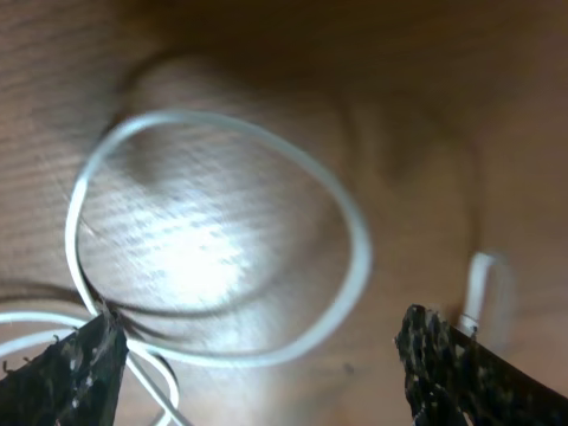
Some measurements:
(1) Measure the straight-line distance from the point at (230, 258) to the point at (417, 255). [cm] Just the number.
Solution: 7.1
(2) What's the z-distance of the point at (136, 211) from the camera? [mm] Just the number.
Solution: 122
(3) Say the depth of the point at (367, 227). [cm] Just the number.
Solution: 14.0
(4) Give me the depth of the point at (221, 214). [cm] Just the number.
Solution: 12.8
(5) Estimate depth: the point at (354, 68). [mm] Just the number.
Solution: 114
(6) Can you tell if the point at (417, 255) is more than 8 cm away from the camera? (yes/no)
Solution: yes
